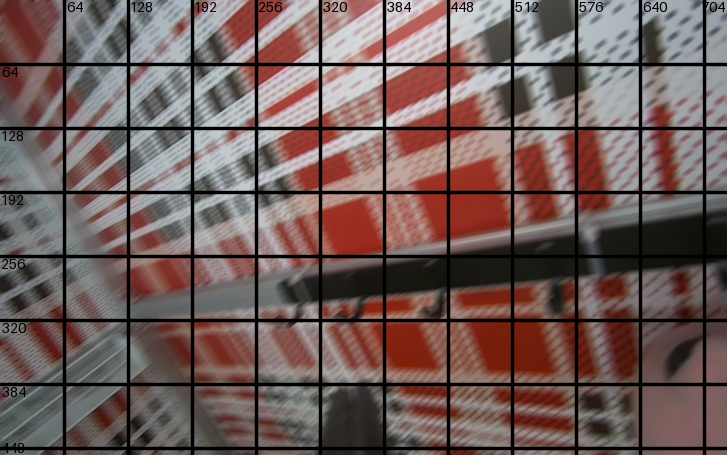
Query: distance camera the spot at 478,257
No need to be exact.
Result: Around 253 mm.
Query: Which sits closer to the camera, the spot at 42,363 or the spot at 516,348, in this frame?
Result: The spot at 516,348.
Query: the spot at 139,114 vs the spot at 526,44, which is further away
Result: The spot at 139,114.
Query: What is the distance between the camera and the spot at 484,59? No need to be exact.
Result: Around 229 mm.
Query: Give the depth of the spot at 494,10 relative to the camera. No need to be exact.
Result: Around 215 mm.
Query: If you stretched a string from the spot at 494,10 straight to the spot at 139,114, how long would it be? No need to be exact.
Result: Around 401 mm.
